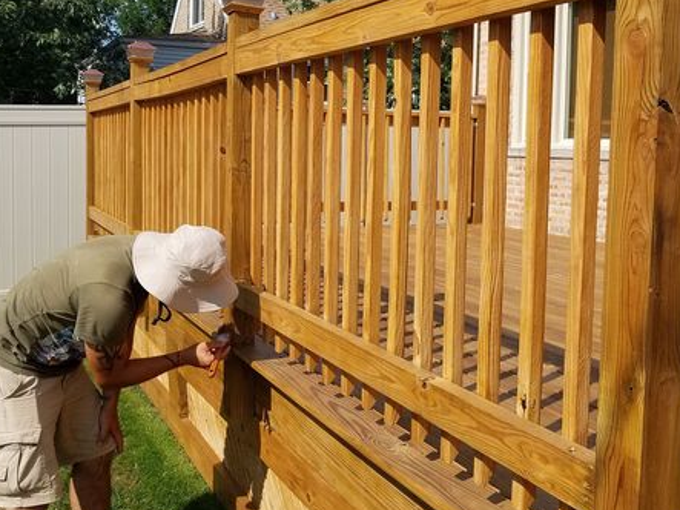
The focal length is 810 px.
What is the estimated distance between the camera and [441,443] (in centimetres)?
209

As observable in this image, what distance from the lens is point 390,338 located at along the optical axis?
2.26 metres

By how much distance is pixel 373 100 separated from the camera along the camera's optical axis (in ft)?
7.58

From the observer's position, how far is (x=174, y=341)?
466 cm

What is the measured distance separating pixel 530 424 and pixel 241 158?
206 cm

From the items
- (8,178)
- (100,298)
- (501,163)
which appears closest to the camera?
(501,163)

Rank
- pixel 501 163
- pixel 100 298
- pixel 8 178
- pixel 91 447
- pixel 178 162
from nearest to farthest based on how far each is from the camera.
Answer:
pixel 501 163, pixel 100 298, pixel 91 447, pixel 178 162, pixel 8 178

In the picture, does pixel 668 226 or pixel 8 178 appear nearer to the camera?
pixel 668 226

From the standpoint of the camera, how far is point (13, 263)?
26.8ft

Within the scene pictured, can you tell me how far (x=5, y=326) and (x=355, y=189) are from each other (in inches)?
57.6

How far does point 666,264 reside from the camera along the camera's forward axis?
52.6 inches

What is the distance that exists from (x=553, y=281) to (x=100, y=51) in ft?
45.7

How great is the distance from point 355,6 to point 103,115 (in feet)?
17.9

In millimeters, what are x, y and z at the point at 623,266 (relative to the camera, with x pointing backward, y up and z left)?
(-1358, -20, -486)

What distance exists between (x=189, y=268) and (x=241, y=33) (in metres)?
1.13

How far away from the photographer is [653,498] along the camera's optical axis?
138 centimetres

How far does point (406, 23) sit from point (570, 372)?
100 cm

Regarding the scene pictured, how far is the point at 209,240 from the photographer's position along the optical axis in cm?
280

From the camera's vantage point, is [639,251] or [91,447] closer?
[639,251]

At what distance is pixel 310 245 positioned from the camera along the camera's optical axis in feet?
9.14

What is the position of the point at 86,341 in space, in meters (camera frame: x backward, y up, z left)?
(-2.77, -0.29, 0.84)

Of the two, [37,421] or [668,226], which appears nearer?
[668,226]

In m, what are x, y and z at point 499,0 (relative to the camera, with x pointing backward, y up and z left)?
(-1.67, 0.54, -0.34)
